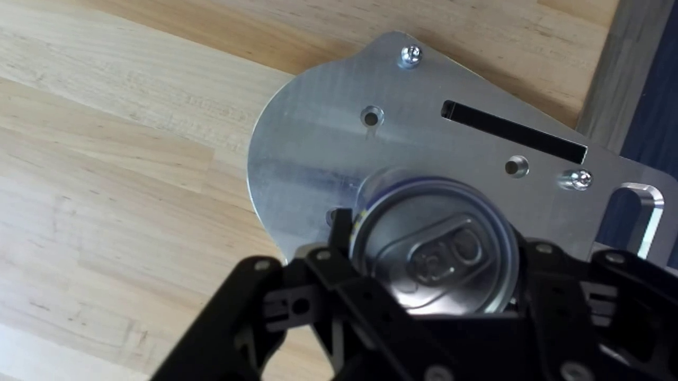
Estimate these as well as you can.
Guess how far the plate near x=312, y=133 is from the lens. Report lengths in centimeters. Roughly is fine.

That's 25 cm.

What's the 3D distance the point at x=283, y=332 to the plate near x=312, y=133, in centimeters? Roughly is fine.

Around 15 cm, point to point.

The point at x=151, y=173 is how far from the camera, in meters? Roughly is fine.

0.27 m or so.

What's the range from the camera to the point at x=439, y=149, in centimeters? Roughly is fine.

The depth is 25 cm.

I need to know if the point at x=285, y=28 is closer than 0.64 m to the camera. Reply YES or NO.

YES

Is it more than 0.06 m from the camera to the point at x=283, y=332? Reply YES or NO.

YES

